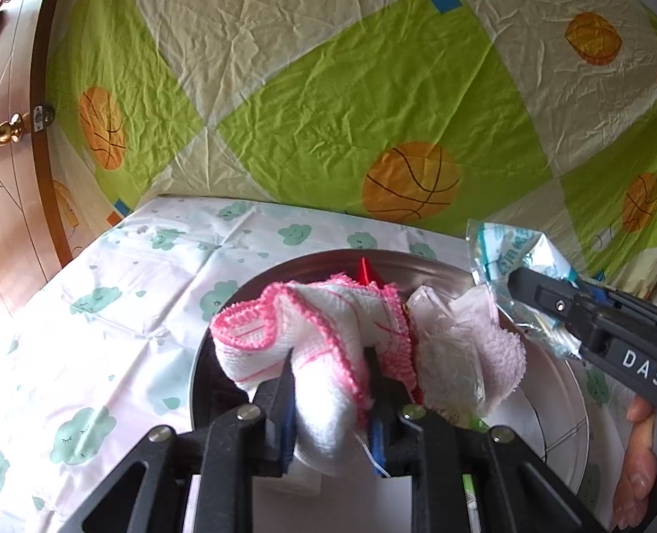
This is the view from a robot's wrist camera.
Tell me the distance between the round metal basin seen at [566, 415] and the white cloud-print cover seen at [99, 338].
[A] 15.8 inches
[B] 42.9 inches
[C] 26.1 inches
A
How far off is the point at [232, 127] from the point at [180, 243]?
[A] 7.3 inches
[B] 5.0 inches
A
What is the Euclidean distance between the point at [110, 107] and the point at [219, 273]?
[A] 7.3 inches
[B] 15.6 inches
[C] 5.0 inches
[D] 10.7 inches
B
the camera and the point at [548, 222] more than 7 inches apart?
[A] No
[B] Yes
B
